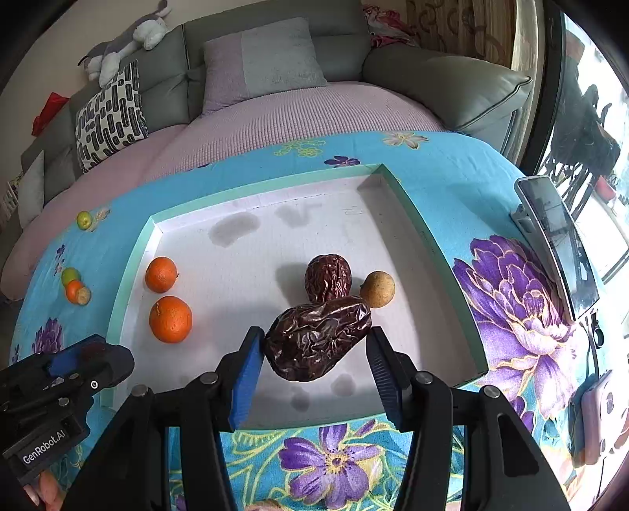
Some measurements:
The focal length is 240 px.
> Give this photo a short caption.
Gripper reaching for wrinkled dried fruit
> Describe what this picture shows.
Black gripper jaws reach toward two dark, wrinkled dried fruits on a white tray with a green rim, alongside a few small round items, on a blue floral tablecloth in front of a sofa.
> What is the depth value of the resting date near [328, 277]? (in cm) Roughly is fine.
17 cm
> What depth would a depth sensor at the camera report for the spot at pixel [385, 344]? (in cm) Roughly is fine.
10 cm
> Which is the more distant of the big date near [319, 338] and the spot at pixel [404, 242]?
the spot at pixel [404, 242]
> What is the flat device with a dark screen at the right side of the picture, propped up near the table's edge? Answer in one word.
Phone
